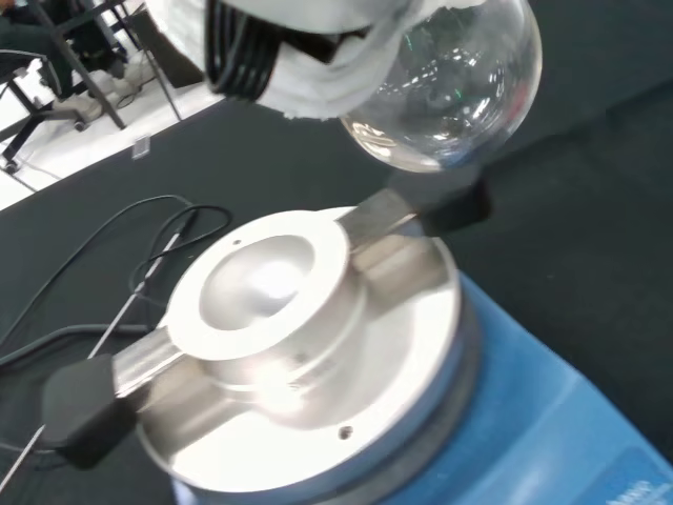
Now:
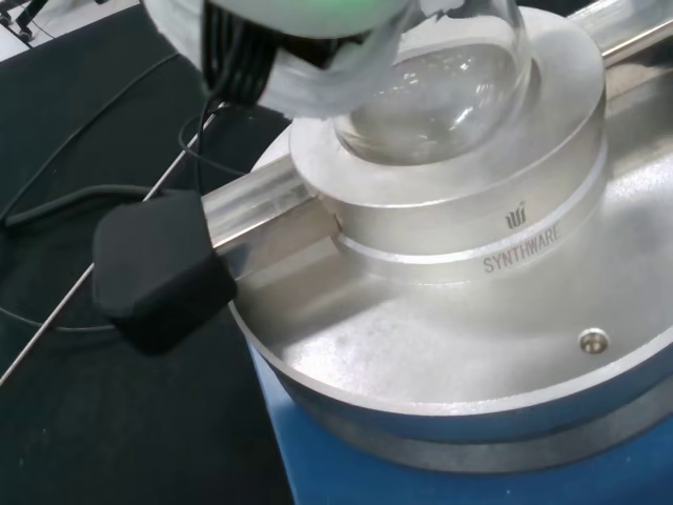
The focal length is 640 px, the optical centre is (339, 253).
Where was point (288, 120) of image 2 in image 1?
hidden
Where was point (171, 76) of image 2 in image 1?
[128, 224]
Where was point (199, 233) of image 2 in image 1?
[106, 385]
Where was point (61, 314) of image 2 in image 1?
[38, 440]
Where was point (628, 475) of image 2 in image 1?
out of view
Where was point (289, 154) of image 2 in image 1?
[171, 321]
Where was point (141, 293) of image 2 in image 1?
[72, 428]
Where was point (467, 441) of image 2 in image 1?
[284, 503]
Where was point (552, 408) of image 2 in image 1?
[322, 475]
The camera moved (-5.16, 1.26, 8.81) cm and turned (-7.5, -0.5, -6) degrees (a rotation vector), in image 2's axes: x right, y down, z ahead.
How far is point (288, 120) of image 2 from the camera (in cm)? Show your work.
Match in image 1: hidden, so can't triangulate
Depth ≈ 39.8 cm
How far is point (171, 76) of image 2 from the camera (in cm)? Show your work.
Match in image 1: (128, 224)
Lens distortion: small
With the camera's turn undone = (128, 224) rotated by (7.5, 0.5, 6) degrees = (139, 117)
Disparity in y = 117 - 76 = 41 px
Pixels from centre = 117 - 253 = -136 px
Depth = (focal length * move down - pixels from centre * move ahead) / disparity = (640 * 1.26 - (-136) * 8.81) / 41 = (806.4 - (-1198.16)) / 41 = 2004.56 / 41 = 48.9 cm
